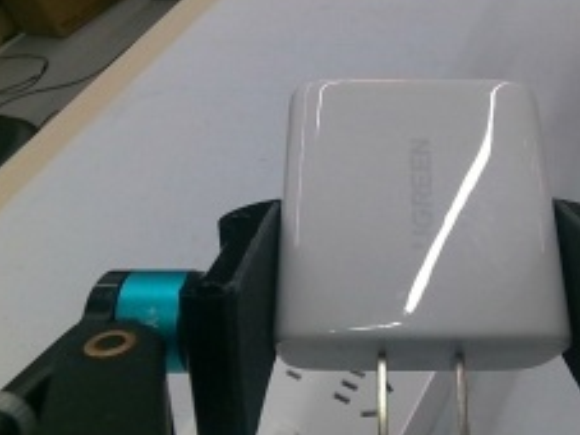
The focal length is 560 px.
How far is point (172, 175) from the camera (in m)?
0.403
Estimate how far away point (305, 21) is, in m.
0.516
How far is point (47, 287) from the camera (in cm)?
35.2
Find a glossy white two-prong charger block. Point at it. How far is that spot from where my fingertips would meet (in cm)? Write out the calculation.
Where the fingertips would meet: at (413, 274), depth ≈ 11.4 cm
Glossy white two-prong charger block: at (420, 259), depth ≈ 7.9 cm
Ahead = object depth − fingertip depth = 7.9 − 11.4 = -3.5 cm
Right of the fingertips ≈ -0.2 cm
Down from the fingertips ≈ -0.4 cm
Straight-line distance = √(ahead² + right² + down²) = √((-3.5)² + (-0.2)² + (-0.4)²) = 3.5 cm
